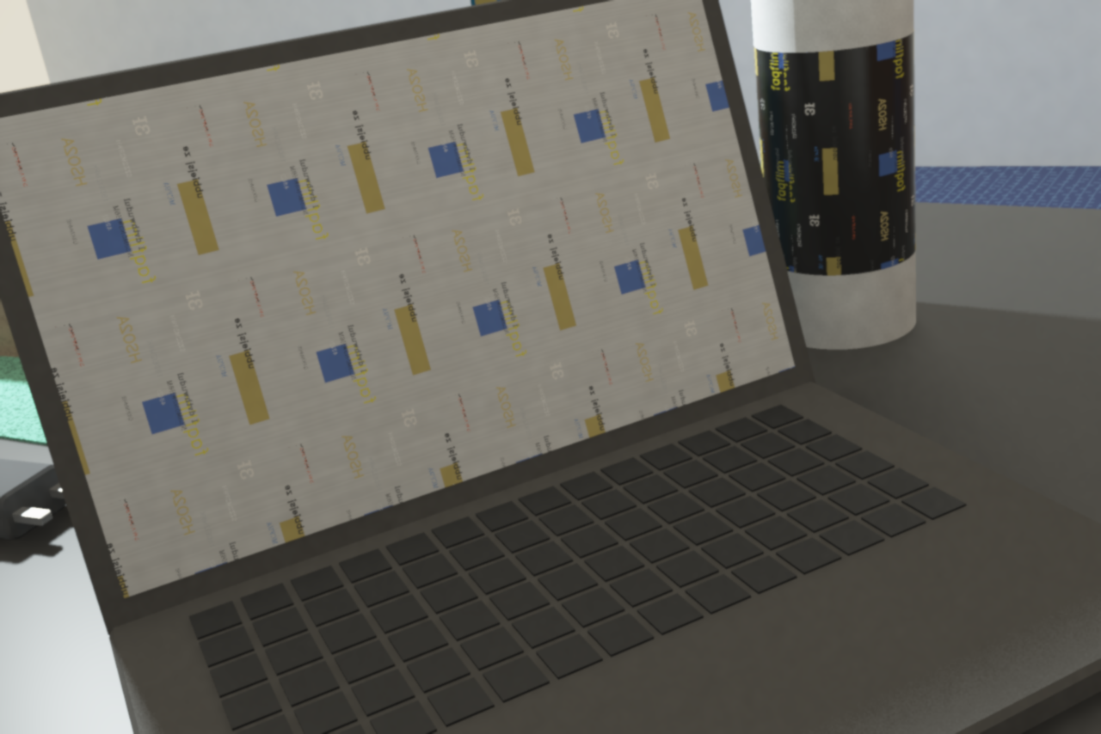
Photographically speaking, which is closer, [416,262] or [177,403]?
[177,403]

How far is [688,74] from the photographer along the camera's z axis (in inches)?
20.46

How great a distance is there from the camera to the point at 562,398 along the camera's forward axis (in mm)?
495

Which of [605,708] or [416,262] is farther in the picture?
[416,262]

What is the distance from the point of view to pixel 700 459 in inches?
19.21

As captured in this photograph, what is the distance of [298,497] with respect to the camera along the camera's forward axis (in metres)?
0.453

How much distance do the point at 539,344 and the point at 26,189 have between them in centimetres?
20.3

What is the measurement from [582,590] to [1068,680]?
0.511 ft

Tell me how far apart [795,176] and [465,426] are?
0.216 m

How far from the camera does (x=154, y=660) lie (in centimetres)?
40.6

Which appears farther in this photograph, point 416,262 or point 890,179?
point 890,179

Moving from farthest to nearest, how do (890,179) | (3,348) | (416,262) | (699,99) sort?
(3,348), (890,179), (699,99), (416,262)

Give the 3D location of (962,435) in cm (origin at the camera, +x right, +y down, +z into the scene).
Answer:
(17.6, 2.9, 50.3)

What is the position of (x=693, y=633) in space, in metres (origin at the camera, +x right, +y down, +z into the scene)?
(0.046, 0.086, 0.381)

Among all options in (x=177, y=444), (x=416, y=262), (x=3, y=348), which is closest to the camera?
(x=177, y=444)

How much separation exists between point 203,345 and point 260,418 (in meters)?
0.035

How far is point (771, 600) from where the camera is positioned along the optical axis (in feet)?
1.286

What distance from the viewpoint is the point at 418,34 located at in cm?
47.4

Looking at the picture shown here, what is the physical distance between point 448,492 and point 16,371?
38.2 cm

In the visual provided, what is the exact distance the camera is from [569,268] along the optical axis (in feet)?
1.631

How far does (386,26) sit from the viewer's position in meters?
0.469

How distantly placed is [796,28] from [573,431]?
217 millimetres

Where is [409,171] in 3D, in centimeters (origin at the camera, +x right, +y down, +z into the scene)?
(-5.6, -7.8, 47.1)
